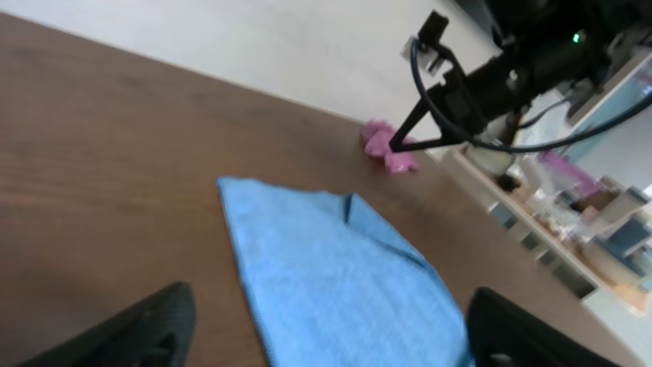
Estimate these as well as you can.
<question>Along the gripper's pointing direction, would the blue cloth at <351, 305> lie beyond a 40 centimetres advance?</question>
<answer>no</answer>
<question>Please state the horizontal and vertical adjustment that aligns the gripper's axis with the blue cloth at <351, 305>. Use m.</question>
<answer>Move 0.026 metres to the right and 0.205 metres down.</answer>
